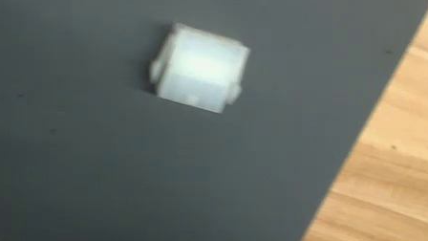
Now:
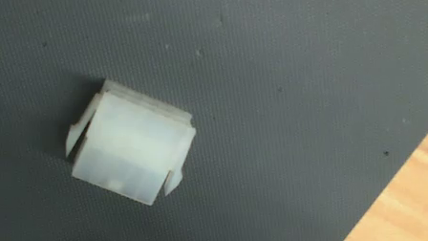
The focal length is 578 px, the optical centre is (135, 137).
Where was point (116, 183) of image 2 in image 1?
[192, 98]
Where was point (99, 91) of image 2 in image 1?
[172, 31]
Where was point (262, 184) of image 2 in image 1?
[298, 90]
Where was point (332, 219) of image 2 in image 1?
[355, 111]
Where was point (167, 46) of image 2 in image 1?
out of view
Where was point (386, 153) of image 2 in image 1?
[388, 52]
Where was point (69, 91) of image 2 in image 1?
[148, 36]
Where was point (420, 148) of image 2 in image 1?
[415, 46]
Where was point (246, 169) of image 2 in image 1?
[285, 80]
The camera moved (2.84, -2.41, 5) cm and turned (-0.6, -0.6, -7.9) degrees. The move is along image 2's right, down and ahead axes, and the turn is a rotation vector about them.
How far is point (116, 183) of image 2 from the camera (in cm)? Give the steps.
Match in image 1: (192, 98)
Lens distortion: small
Without the rotation = (192, 98) rotated by (0.6, 0.6, 7.9) degrees = (203, 101)
Shift in x = 203 - 116 = 87 px
Pixels from centre = 203 - 135 = 68 px
Depth = (focal length * move right - pixels from centre * move ahead) / shift = (578 * 2.84 - 68 * 5) / 87 = (1641.52 - 340) / 87 = 1301.52 / 87 = 15.0 cm
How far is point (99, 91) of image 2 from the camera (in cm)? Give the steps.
Match in image 1: (172, 31)
Lens distortion: small
Without the rotation = (172, 31) rotated by (0.6, 0.6, 7.9) degrees = (193, 31)
Shift in x = 193 - 99 = 94 px
Pixels from centre = 193 - 135 = 58 px
Depth = (focal length * move right - pixels from centre * move ahead) / shift = (578 * 2.84 - 58 * 5) / 94 = (1641.52 - 290) / 94 = 1351.52 / 94 = 14.4 cm
